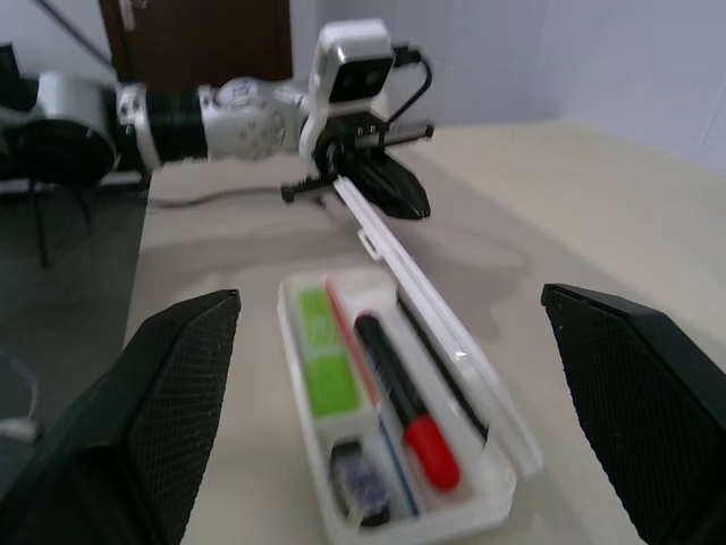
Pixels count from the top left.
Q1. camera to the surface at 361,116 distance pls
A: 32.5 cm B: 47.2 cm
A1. A

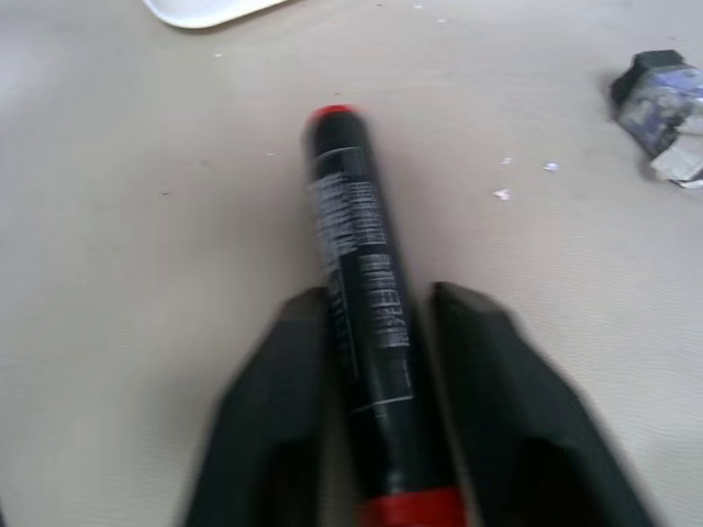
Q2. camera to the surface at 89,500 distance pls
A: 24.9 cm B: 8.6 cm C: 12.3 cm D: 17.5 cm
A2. B

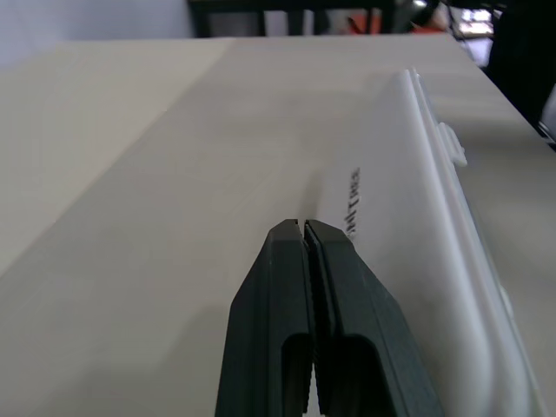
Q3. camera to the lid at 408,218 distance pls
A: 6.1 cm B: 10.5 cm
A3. B

